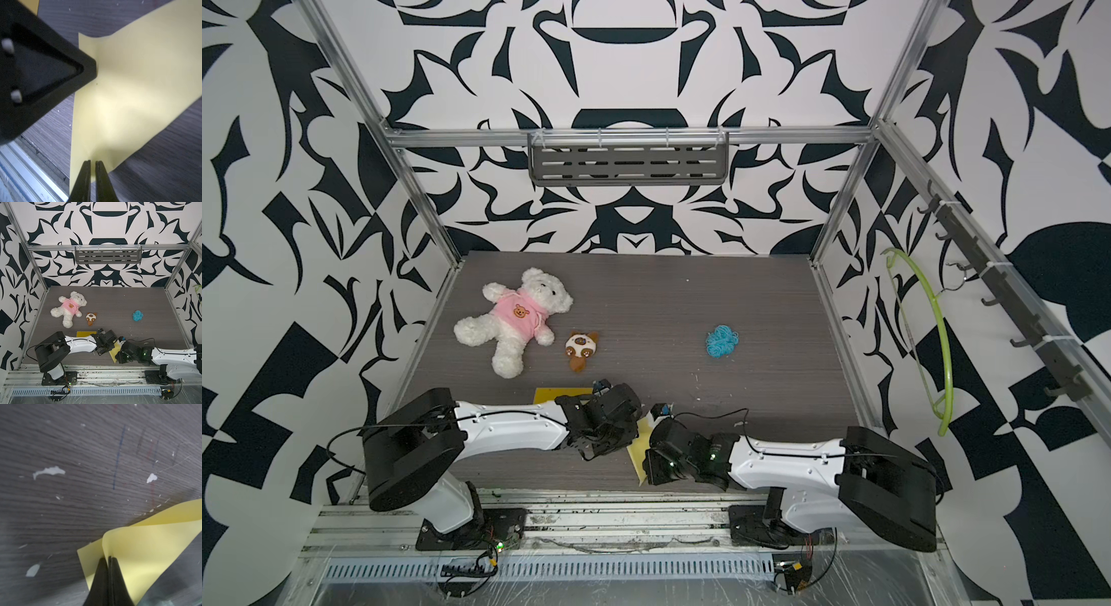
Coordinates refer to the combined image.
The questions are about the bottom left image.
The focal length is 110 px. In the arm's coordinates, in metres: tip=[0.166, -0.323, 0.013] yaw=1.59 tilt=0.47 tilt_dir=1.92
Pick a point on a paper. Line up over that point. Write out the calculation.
Paper: at (151, 543)
Going straight down, the gripper lands at: (104, 562)
Offset right in the image ~ 0.050 m
Offset up in the image ~ 0.004 m
Image right, in the arm's axes = (cos(yaw), sin(yaw)) = (cos(1.59), sin(1.59)) = (-0.019, 1.000)
Image up, in the arm's axes = (-sin(yaw), cos(yaw)) = (-1.000, -0.019)
Move = offset right * image right + offset up * image up = 0.050 * (-0.019, 1.000) + 0.004 * (-1.000, -0.019) = (-0.005, 0.050) m
New position = tip + move = (0.166, -0.323) + (-0.005, 0.050) = (0.161, -0.273) m
Length of the move = sqrt((-0.005)**2 + 0.050**2) = 0.050 m
Lined up before the move (within 0.02 m)? 0.050 >= 0.02, so no
